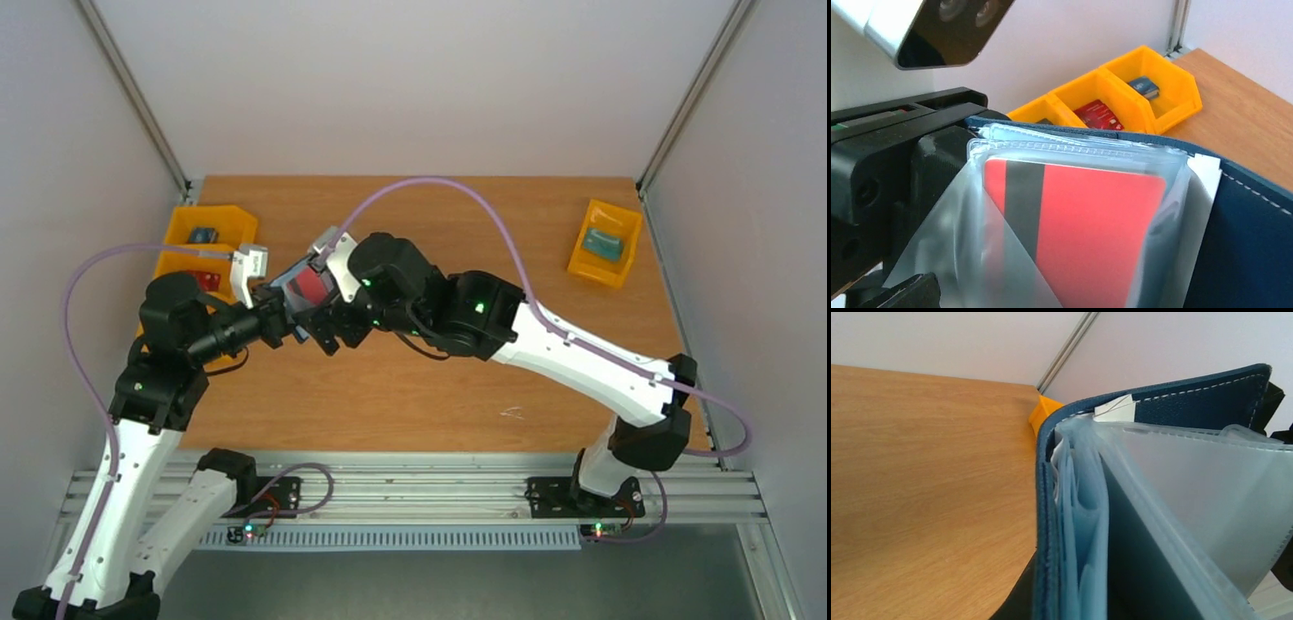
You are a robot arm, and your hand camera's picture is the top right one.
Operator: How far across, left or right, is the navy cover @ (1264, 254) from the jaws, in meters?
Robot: Right by 0.043 m.
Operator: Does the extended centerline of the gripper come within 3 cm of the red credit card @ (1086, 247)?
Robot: Yes.
